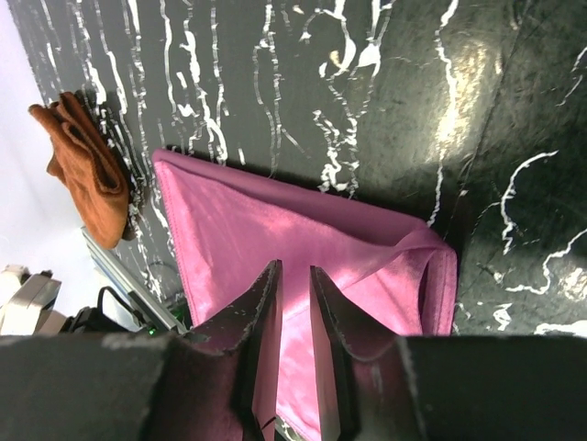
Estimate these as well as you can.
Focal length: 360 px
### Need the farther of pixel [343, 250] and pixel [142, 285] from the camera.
pixel [142, 285]

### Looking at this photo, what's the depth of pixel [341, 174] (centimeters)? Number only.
17.1

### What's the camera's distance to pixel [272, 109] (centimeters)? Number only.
18.7

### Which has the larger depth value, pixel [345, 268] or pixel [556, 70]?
pixel [345, 268]

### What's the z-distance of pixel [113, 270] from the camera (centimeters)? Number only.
64.4

